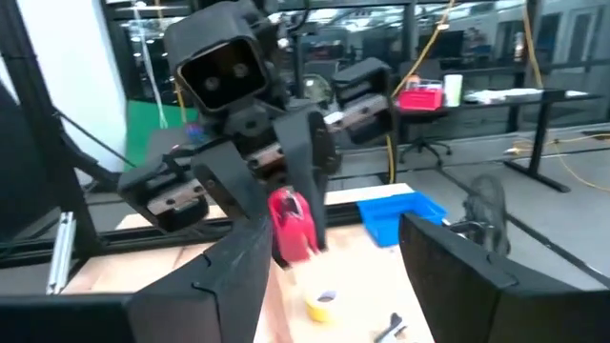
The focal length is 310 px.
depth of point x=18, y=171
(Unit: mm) 2499 millimeters
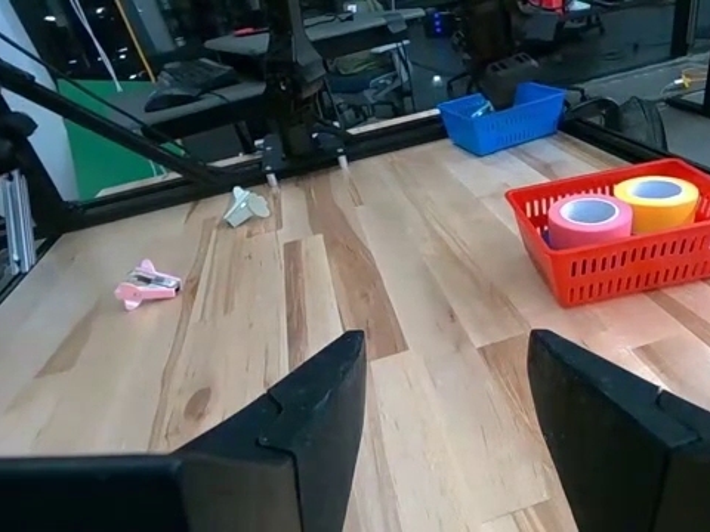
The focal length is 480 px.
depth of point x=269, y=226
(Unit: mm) 591 millimeters
